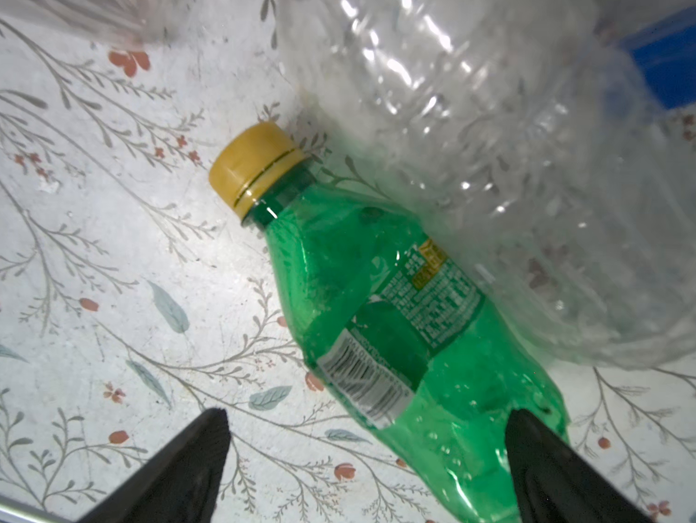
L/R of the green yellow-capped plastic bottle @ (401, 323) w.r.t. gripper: Right.
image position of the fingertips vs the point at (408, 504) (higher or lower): Higher.
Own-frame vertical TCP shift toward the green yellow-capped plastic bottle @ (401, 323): Up.
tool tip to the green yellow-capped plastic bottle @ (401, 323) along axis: 21 mm.
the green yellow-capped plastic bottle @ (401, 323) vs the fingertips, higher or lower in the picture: Higher.
